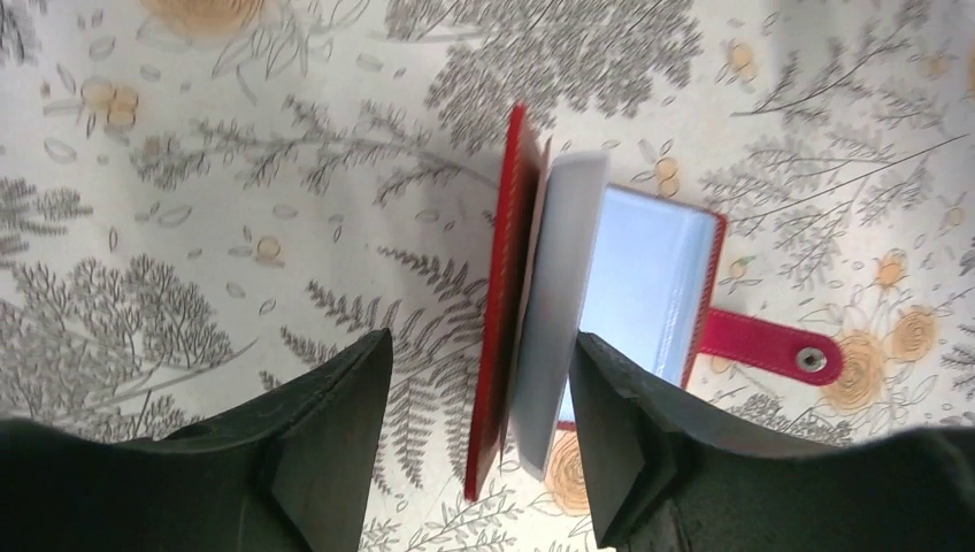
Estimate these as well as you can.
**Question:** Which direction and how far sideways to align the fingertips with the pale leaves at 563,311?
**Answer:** 2.3 cm right

